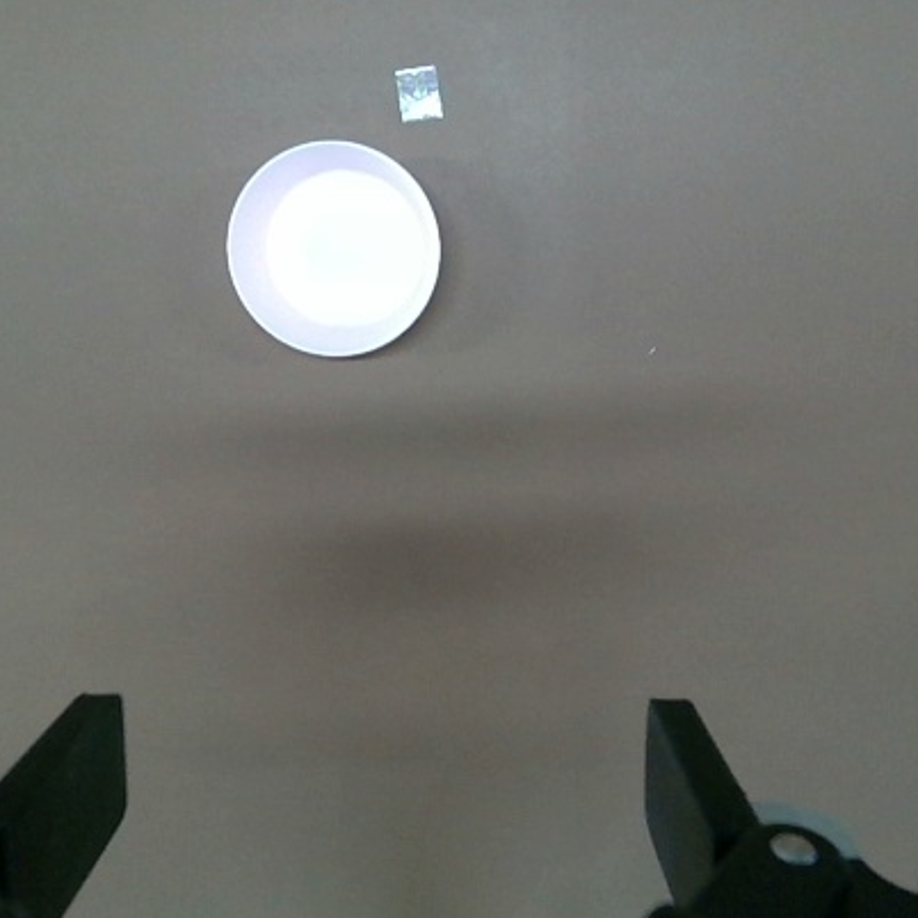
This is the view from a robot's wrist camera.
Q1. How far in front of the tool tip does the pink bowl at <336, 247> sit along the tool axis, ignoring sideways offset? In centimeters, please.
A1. 38 centimeters

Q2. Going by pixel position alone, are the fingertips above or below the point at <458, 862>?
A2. above

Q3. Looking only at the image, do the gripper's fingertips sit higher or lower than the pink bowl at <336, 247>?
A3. lower

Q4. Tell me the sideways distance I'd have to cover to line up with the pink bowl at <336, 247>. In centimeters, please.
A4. 6 centimeters left

